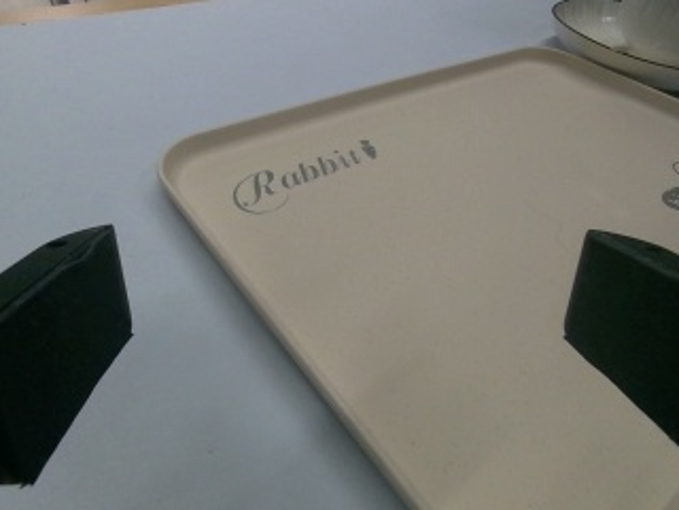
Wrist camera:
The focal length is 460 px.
Checking the spot at pixel (68, 332) against the word Rabbit @ (298, 179), the one with less depth is the spot at pixel (68, 332).
Checking the spot at pixel (187, 64) against the spot at pixel (255, 447), the one with less depth is the spot at pixel (255, 447).
Checking the spot at pixel (501, 324) against the spot at pixel (340, 375), the one with less depth is the spot at pixel (340, 375).
The distance from the camera to the spot at pixel (652, 81) is 380 mm.
